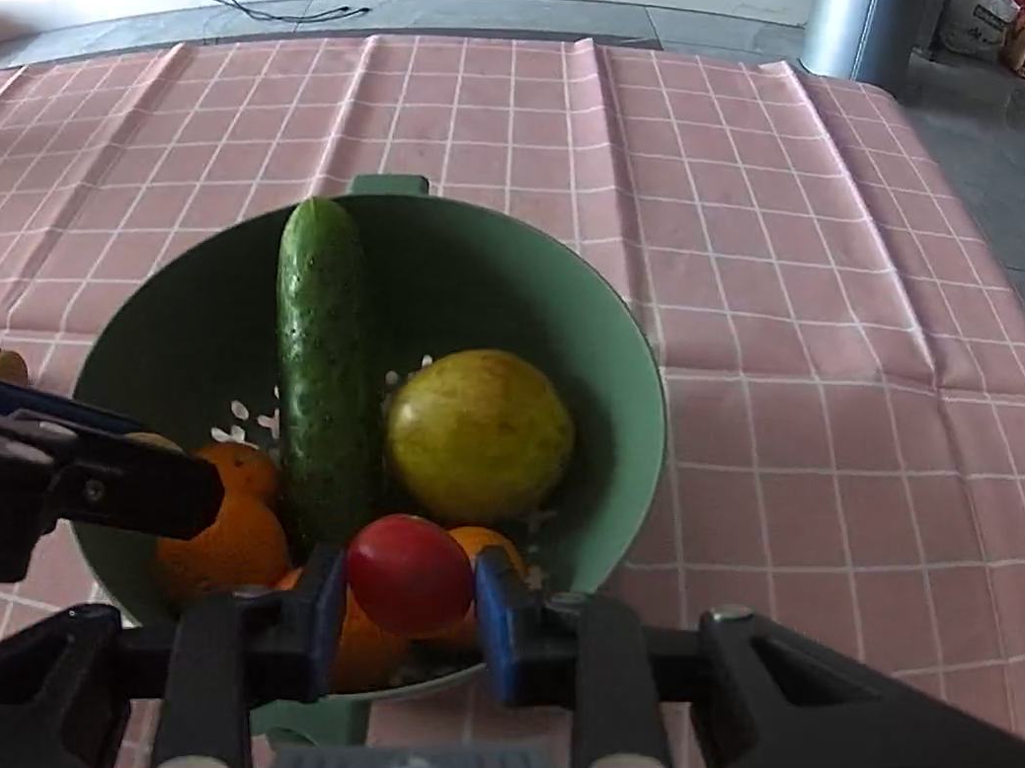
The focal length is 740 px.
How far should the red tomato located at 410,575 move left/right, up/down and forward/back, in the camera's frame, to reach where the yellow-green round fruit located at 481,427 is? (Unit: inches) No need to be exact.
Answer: 1 inch to the right, 1 inch up and 4 inches forward
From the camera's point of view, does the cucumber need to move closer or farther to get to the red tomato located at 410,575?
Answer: Closer
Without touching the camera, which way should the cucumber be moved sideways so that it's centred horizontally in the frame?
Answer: Right
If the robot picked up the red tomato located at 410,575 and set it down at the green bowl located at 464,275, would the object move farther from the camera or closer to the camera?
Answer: Farther
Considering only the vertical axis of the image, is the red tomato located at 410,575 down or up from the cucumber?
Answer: Down
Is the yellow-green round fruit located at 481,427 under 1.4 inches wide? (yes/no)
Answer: No
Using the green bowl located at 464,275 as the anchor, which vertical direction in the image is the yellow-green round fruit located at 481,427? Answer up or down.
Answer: Down
